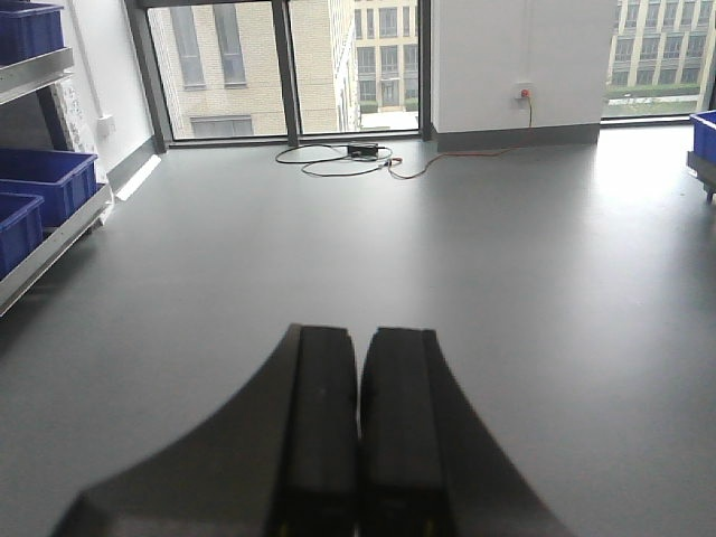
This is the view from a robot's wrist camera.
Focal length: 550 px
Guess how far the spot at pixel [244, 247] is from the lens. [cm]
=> ~207.9 centimeters
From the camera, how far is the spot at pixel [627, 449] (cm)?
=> ~140.3 centimeters
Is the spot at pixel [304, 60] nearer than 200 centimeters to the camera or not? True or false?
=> False
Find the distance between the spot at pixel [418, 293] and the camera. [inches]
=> ~71.6 inches
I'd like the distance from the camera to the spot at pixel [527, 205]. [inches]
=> ~84.5 inches
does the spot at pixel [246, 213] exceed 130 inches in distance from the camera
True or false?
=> False
